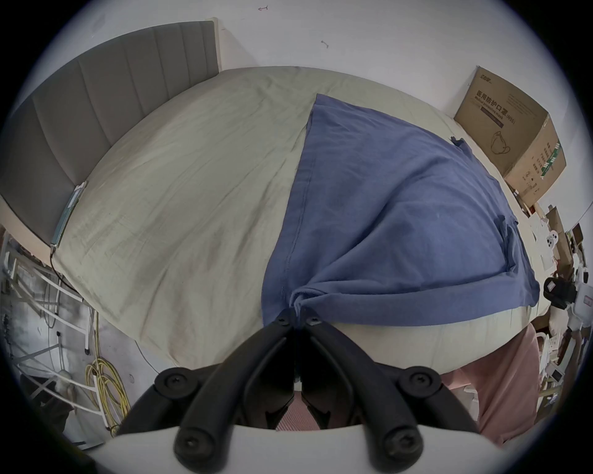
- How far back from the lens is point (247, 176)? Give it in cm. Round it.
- 19 cm
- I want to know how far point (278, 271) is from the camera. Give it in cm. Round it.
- 14 cm
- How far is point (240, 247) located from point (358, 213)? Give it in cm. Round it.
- 12 cm
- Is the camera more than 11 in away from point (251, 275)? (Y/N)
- N
